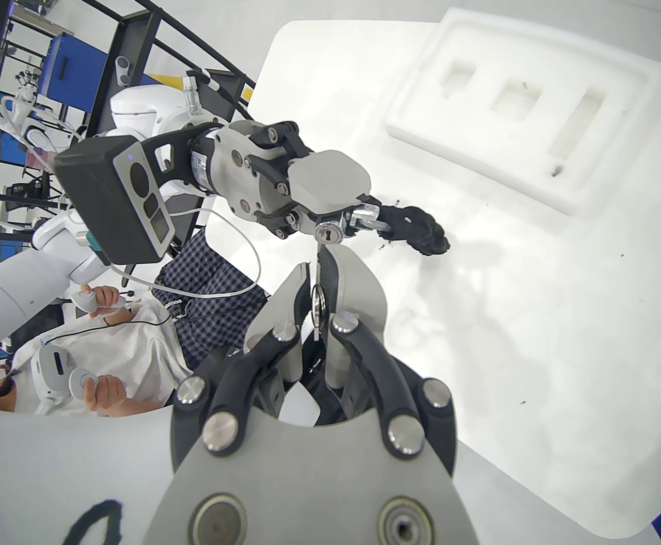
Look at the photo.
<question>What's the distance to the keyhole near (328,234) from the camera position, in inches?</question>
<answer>About 5.9 in</answer>
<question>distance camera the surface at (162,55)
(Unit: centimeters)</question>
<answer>About 196.3 cm</answer>
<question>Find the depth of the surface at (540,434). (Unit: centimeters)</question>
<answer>About 32.0 cm</answer>
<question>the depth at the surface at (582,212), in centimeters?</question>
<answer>About 30.6 cm</answer>
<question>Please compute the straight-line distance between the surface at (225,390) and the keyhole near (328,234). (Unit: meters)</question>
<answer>About 0.104 m</answer>
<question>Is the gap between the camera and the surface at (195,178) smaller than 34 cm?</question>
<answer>Yes</answer>
